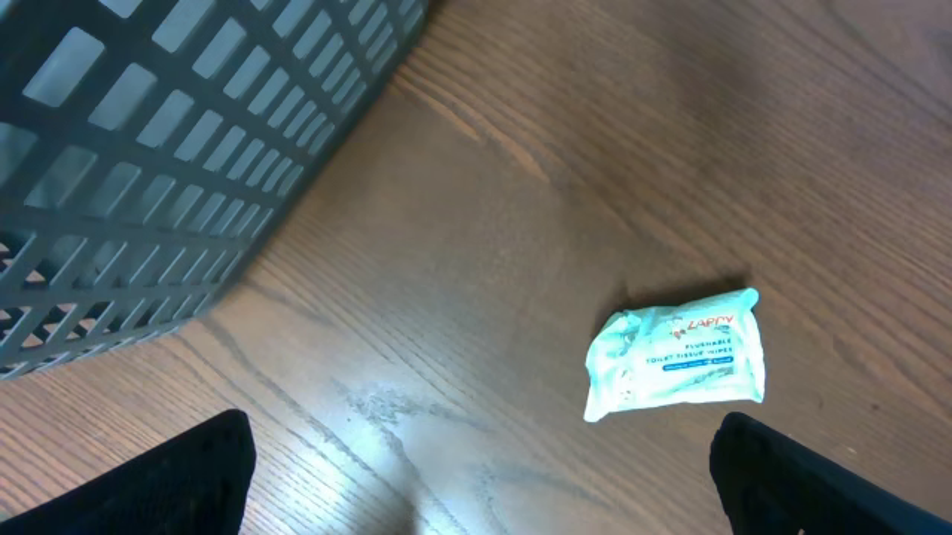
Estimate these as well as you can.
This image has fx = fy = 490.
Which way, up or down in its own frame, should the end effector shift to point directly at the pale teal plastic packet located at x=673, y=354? Down.
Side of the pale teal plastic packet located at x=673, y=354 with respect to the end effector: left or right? Right.
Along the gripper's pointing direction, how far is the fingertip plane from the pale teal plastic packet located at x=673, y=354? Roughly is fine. About 206 millimeters.
